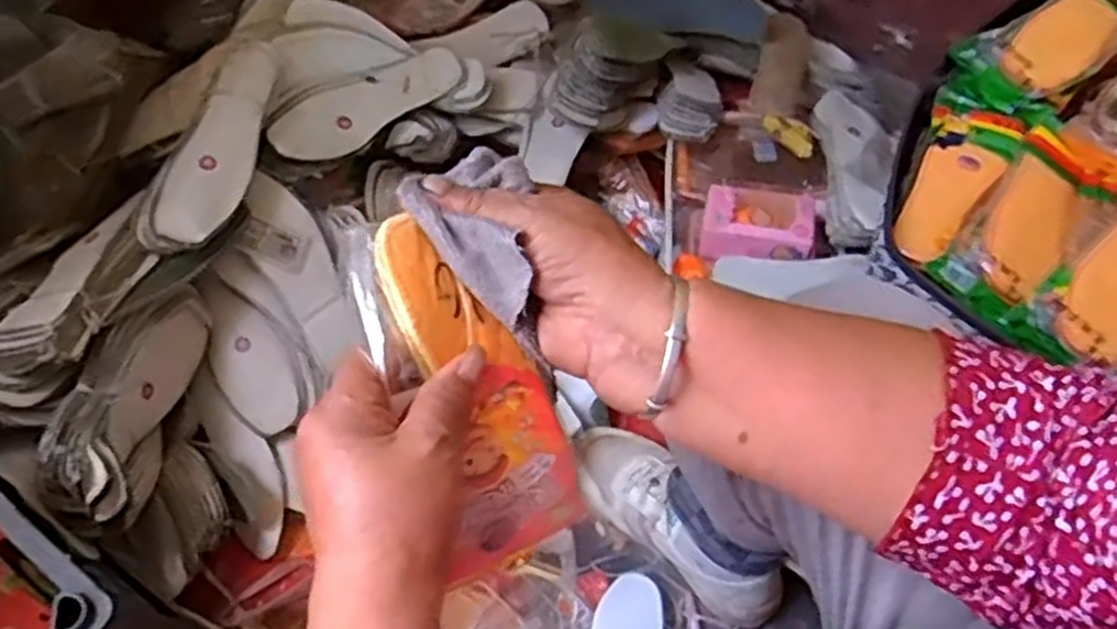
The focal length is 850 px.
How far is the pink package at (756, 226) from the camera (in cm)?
87.9
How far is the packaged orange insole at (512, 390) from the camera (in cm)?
36.6
